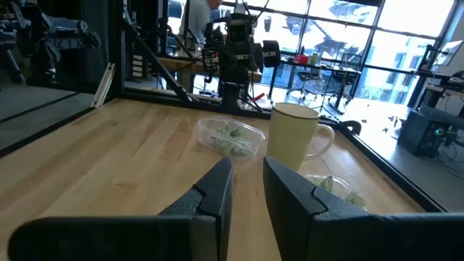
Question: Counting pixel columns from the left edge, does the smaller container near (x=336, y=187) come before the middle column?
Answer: no

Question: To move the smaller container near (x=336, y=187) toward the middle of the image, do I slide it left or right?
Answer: left

